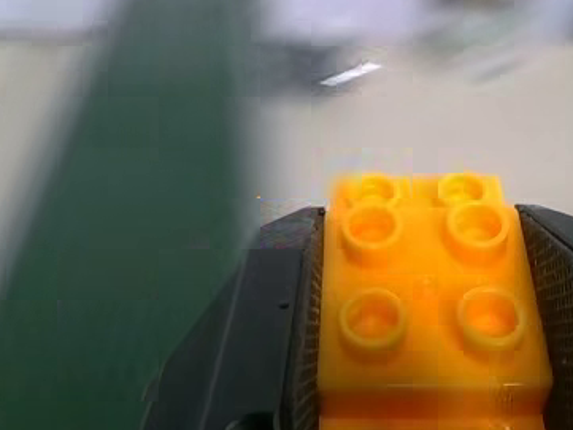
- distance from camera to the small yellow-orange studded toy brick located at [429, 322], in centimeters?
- 8.3 cm
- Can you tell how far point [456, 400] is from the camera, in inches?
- 3.1 in
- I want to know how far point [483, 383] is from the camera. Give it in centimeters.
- 7.7 cm
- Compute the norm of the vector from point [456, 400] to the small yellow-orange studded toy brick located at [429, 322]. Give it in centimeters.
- 1.0 cm
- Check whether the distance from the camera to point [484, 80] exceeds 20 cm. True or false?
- true
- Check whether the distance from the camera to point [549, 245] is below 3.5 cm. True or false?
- false
